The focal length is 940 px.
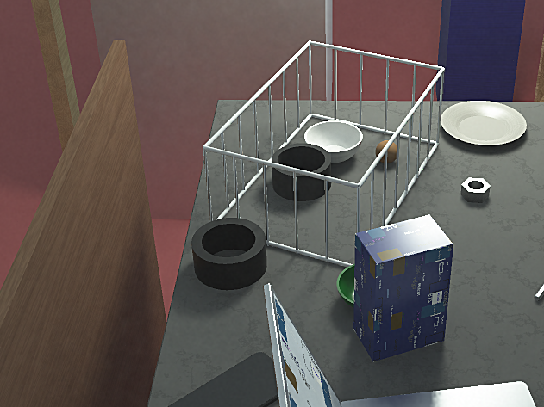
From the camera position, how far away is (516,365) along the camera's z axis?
1.176m

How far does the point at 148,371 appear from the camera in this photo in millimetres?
1925

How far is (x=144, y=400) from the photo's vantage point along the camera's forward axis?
188.7cm

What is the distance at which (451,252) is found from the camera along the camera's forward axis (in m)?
1.126

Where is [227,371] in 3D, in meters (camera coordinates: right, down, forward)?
(-0.056, 0.211, 1.180)

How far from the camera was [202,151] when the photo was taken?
7.658 feet

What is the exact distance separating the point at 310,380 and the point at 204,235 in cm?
39.1

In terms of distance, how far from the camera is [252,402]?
1.137m

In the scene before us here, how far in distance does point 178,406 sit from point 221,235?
30.8 centimetres

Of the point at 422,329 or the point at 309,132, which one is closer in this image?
the point at 422,329

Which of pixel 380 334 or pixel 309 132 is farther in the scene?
pixel 309 132

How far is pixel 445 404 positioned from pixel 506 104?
748 millimetres

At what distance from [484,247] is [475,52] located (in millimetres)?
1371

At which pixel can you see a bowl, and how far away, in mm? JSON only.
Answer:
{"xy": [335, 138], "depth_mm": 1597}

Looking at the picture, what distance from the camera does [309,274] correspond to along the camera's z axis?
133.4cm

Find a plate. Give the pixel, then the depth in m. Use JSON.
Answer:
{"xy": [483, 122], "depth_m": 1.636}

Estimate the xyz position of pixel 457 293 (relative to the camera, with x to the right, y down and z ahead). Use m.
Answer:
(0.257, 0.125, 1.288)

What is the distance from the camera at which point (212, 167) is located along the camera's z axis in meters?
1.563
